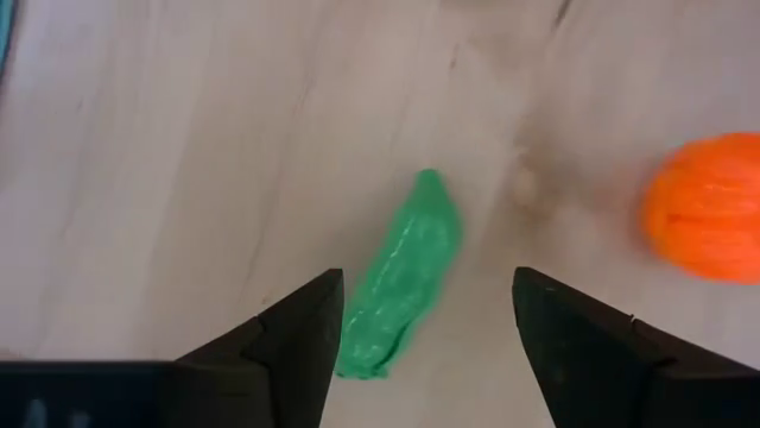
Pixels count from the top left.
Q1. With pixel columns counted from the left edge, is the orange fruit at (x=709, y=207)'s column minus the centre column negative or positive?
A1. positive

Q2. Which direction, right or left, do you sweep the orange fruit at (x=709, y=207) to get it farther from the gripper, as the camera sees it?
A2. right

